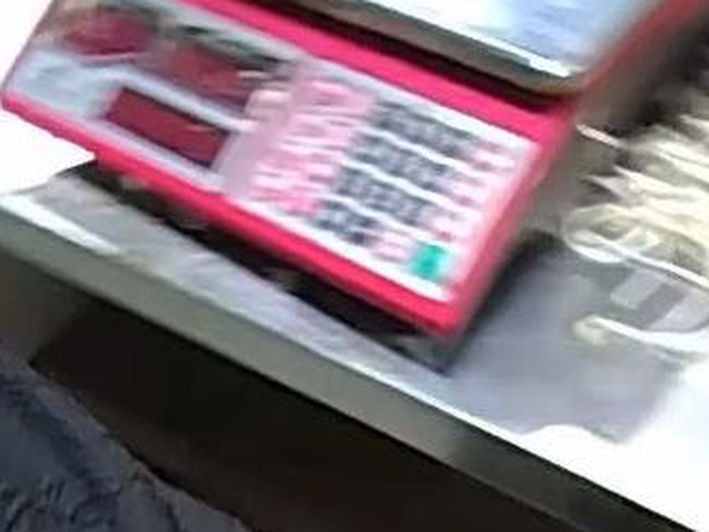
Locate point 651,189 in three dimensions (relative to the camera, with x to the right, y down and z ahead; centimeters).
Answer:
(14.6, -3.8, 60.6)

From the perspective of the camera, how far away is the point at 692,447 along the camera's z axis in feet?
1.63

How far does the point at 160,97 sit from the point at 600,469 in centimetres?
28.3

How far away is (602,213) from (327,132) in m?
0.14

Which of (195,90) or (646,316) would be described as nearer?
(646,316)

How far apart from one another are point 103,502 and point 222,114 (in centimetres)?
39.0

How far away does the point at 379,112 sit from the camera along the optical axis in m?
0.57

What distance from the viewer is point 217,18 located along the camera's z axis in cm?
63.3

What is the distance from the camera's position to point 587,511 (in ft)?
1.68

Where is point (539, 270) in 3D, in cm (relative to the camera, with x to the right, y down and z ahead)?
(8.7, 0.2, 58.5)

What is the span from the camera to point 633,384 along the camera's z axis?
524 mm

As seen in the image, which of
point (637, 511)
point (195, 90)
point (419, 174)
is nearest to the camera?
point (637, 511)

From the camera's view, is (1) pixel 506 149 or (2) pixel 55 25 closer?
(1) pixel 506 149

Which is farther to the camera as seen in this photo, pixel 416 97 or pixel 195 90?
pixel 195 90

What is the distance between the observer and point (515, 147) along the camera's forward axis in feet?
1.74

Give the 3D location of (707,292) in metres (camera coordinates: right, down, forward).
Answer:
(0.159, 0.012, 0.556)

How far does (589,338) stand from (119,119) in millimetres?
259

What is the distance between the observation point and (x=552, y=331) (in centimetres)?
55.5

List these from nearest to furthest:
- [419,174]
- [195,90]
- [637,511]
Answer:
[637,511]
[419,174]
[195,90]

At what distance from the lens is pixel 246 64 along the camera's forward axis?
1.989 feet

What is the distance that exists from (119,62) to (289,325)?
0.17 m

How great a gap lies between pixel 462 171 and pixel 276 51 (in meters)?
0.12

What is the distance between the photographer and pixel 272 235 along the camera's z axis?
0.57m
